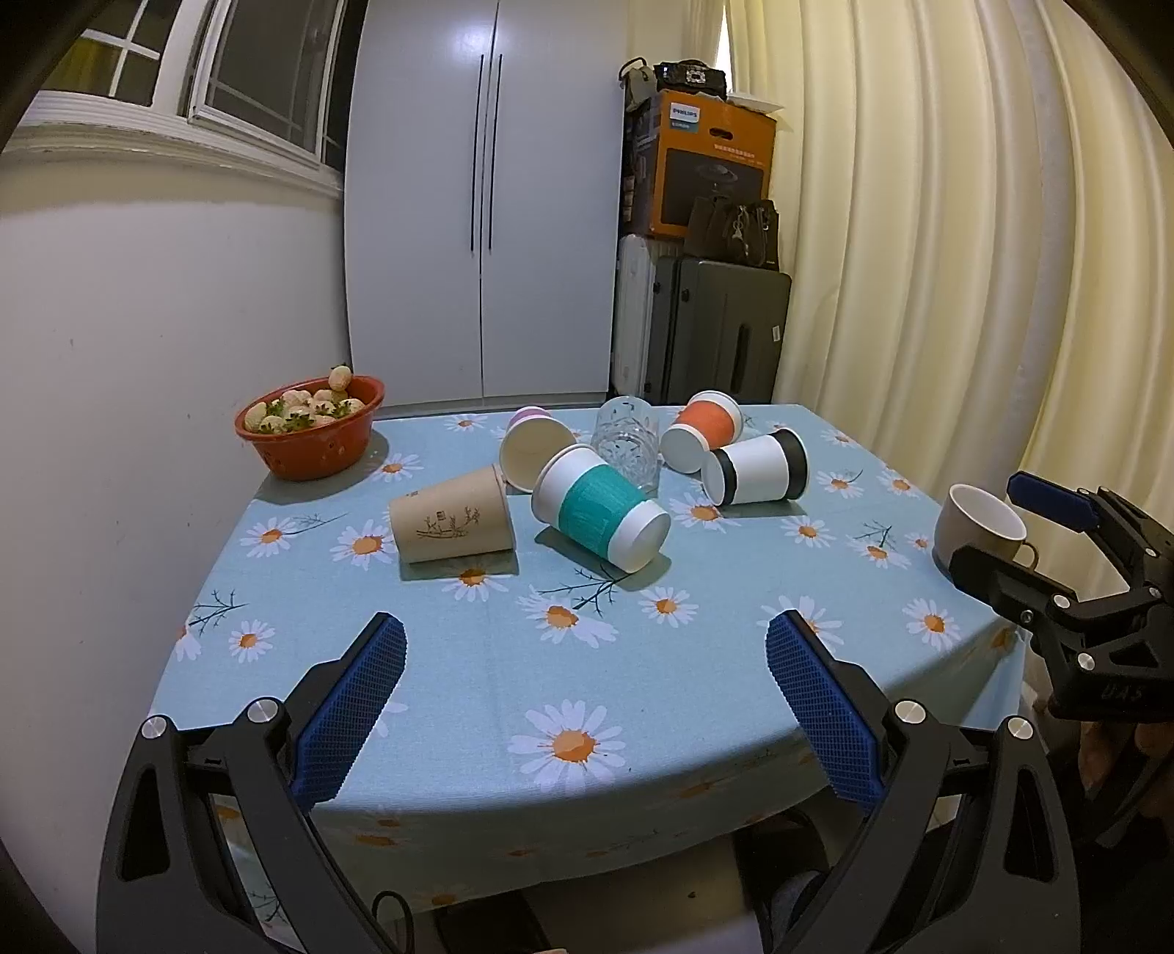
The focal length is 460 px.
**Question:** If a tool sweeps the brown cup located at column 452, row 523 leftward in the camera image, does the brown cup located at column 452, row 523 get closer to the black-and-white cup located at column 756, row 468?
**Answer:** no

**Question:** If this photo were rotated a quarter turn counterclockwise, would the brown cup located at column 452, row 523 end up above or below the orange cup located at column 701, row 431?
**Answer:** below

